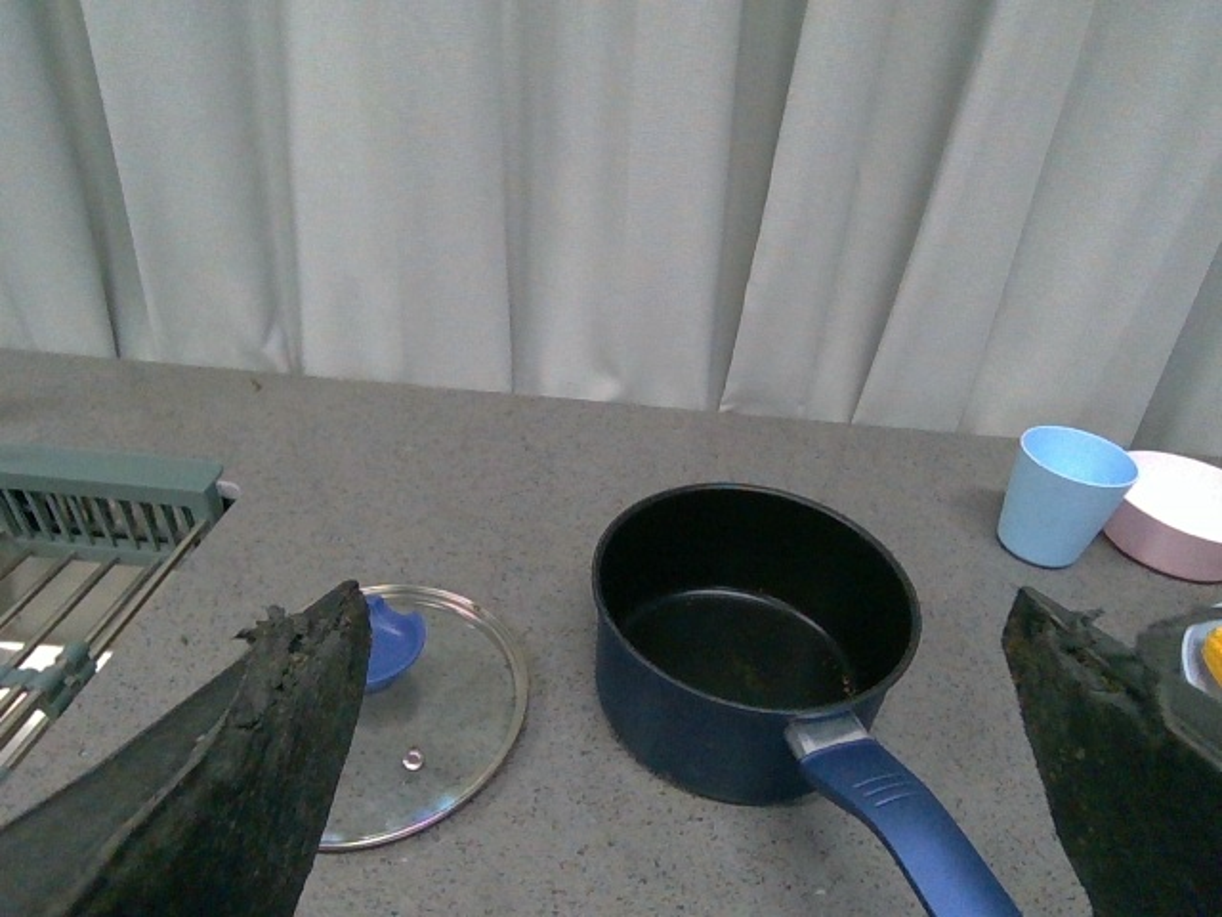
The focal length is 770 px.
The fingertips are 277 millimetres off the table.
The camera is 348 millimetres above the table.
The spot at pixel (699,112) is 262 millimetres above the table.
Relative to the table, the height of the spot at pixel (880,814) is 89 millimetres.
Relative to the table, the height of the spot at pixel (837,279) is 137 millimetres.
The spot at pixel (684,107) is 265 millimetres above the table.
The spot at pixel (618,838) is 0 millimetres above the table.
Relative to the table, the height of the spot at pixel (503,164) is 210 millimetres.
